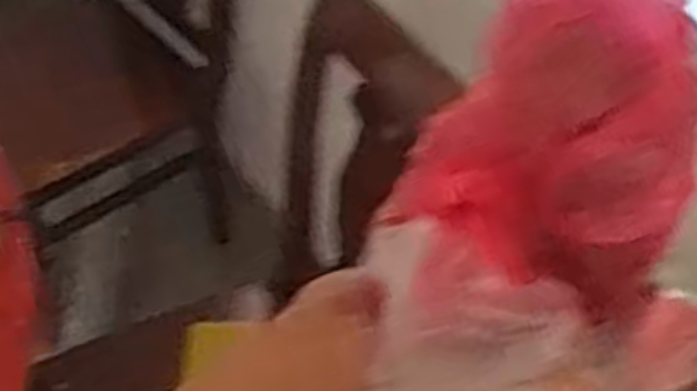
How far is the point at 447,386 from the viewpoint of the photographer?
0.302m

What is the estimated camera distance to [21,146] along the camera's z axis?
2.174 meters

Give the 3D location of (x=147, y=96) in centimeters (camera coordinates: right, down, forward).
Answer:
(-37.1, -18.7, 213.2)

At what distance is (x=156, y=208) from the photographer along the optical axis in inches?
79.58

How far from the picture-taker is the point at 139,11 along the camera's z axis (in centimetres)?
211.3

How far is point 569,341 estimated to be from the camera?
299mm

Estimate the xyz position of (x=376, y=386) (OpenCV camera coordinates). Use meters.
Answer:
(0.008, 0.052, 0.304)

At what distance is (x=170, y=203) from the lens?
202.7 centimetres

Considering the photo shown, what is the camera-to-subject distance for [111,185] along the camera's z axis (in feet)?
6.468

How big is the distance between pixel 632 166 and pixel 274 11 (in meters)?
1.586

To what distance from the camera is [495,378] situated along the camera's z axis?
301 mm

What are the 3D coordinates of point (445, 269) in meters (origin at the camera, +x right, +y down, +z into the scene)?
(0.026, 0.020, 0.294)

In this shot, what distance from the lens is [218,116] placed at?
194.5 cm
